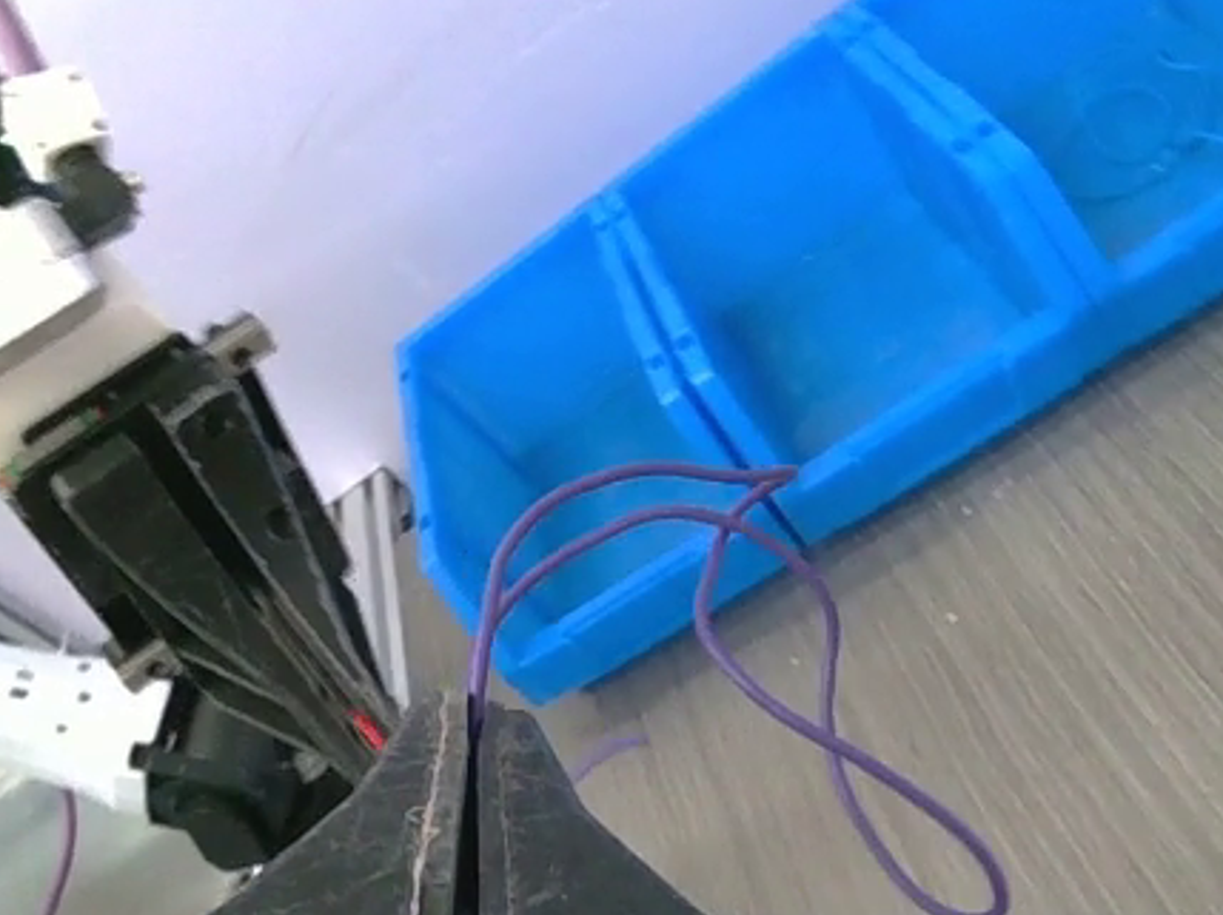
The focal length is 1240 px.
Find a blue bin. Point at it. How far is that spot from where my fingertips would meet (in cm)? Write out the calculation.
Where the fingertips would meet: pixel (471, 722), depth ≈ 14.9 cm
Blue bin: pixel (856, 277), depth ≈ 68.3 cm
Ahead = object depth - fingertip depth = 68.3 - 14.9 = 53.4 cm
Right of the fingertips ≈ 20.3 cm
Down from the fingertips ≈ -18.6 cm
Straight-line distance = √(ahead² + right² + down²) = √(53.4² + 20.3² + (-18.6)²) = 60.1 cm
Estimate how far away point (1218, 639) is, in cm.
45.1
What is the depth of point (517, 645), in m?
0.60
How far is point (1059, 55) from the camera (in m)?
0.67
